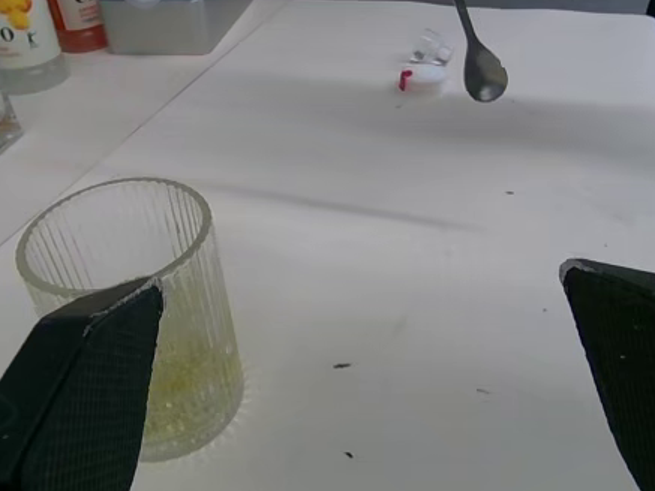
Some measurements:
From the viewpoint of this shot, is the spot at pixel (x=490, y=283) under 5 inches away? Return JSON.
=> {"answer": false}
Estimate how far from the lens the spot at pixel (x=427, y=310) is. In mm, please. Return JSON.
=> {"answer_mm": 295}
